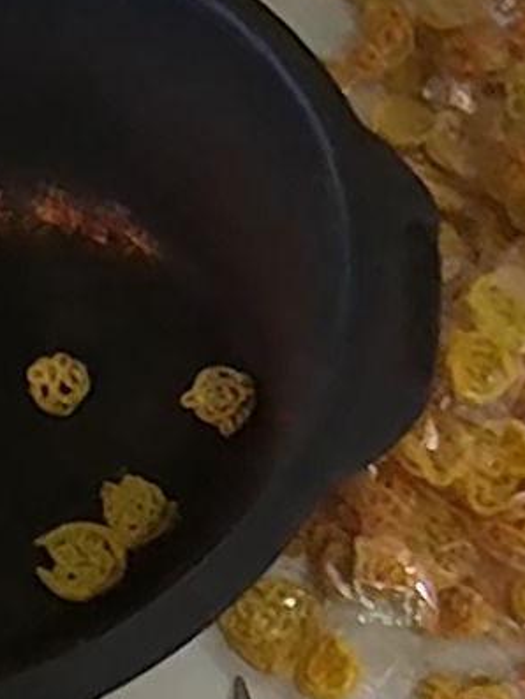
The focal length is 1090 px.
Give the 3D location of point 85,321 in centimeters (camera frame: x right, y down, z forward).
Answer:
(-13.1, -2.0, 80.4)

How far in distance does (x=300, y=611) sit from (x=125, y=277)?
0.918 ft

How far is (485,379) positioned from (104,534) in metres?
0.27

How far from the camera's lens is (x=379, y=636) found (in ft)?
2.25

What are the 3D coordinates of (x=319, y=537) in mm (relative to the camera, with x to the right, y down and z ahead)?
(38, 126, 719)

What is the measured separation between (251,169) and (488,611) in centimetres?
33.8

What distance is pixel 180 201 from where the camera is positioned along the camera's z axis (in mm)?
778

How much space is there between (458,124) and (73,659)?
1.771 ft

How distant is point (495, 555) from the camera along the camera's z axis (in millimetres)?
687

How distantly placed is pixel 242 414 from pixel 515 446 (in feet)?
0.61

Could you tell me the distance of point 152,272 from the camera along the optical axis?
808mm

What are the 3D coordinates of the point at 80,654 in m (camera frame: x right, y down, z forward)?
(-0.085, 0.141, 0.488)

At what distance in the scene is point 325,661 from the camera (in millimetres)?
686

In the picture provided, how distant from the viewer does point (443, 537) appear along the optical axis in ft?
2.32

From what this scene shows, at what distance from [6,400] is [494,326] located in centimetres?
34.7

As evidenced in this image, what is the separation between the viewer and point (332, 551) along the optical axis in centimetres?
71.8

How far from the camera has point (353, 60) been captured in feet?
3.04

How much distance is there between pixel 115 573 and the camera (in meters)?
0.70
